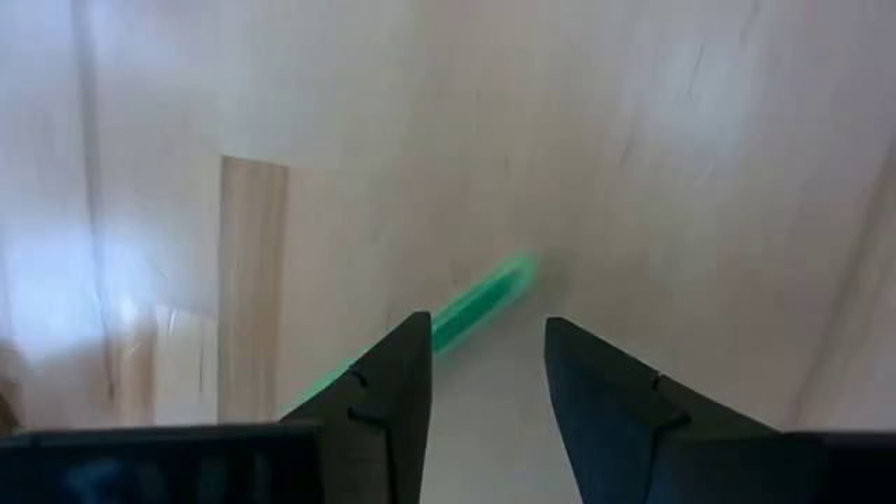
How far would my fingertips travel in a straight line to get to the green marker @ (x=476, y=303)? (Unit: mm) 9 millimeters
